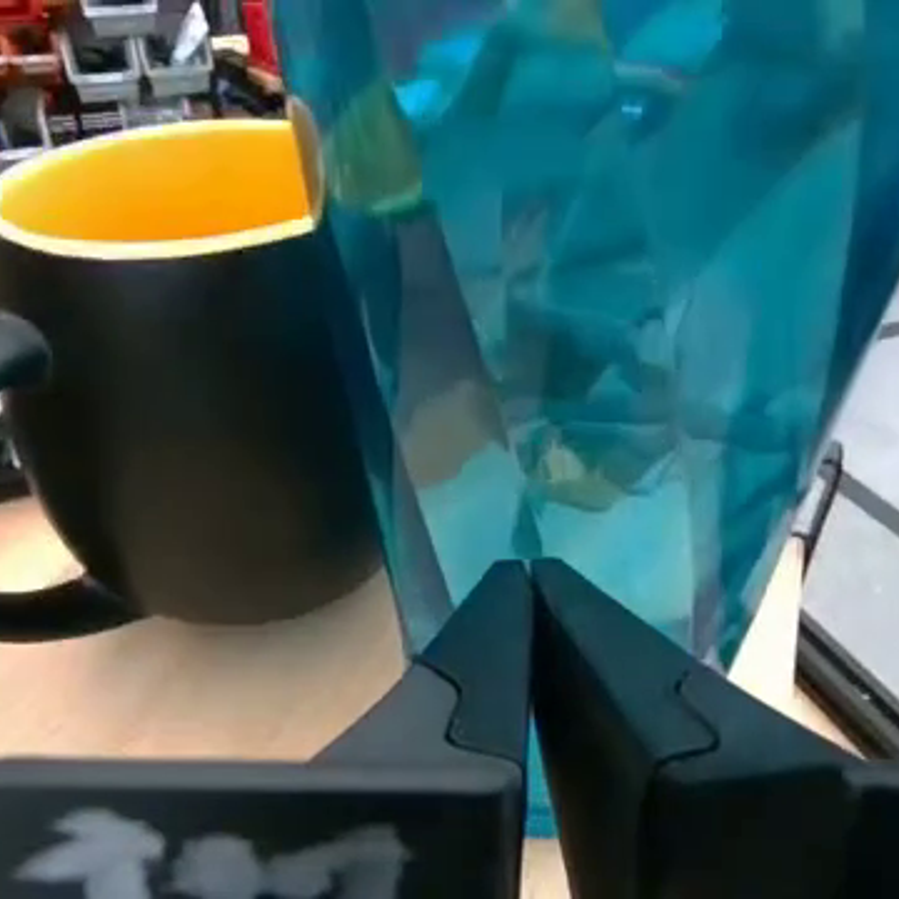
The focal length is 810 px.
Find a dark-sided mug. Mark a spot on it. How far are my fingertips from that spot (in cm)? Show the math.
Where the fingertips would meet: at (522, 594), depth: about 10.9 cm
Dark-sided mug: at (161, 275), depth: about 14.5 cm
Forward = object depth - fingertip depth = 14.5 - 10.9 = 3.6 cm
Right of the fingertips: about -6.1 cm
Down from the fingertips: about -5.1 cm
Distance = sqrt(forward^2 + right^2 + down^2) = sqrt(3.6^2 + (-6.1)^2 + (-5.1)^2) = 8.7 cm
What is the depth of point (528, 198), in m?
0.089
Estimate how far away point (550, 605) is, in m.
0.089
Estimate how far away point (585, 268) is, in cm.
9.3
